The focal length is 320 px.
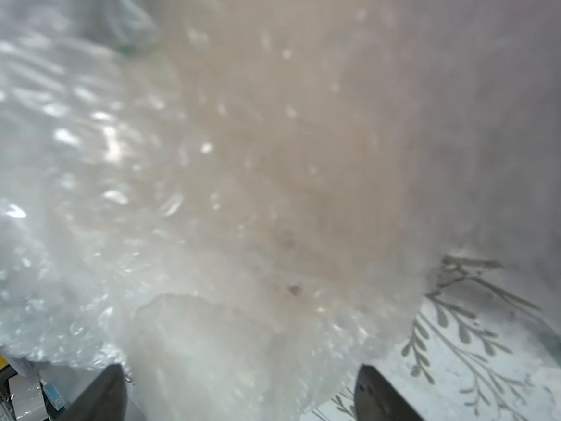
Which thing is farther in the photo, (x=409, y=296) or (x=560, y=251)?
(x=409, y=296)

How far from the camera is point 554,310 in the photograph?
0.099m

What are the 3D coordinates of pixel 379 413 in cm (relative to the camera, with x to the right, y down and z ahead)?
(2.4, 4.7, 8.5)

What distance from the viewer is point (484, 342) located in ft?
0.372

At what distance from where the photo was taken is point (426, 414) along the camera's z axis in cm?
13.8

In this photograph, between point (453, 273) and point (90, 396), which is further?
point (453, 273)

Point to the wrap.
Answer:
(211,368)

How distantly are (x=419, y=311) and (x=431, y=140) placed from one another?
0.057 m

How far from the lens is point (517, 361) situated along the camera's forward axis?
0.111 m

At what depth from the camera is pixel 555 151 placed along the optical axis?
0.277ft

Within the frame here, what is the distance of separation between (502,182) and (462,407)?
3.22 inches

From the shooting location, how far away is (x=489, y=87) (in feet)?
0.278

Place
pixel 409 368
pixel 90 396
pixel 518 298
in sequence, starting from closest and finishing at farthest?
pixel 90 396, pixel 518 298, pixel 409 368

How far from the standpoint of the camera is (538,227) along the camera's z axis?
9.3 centimetres

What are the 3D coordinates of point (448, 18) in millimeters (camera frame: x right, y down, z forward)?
(40, -43, 82)

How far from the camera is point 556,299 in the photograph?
0.321 ft
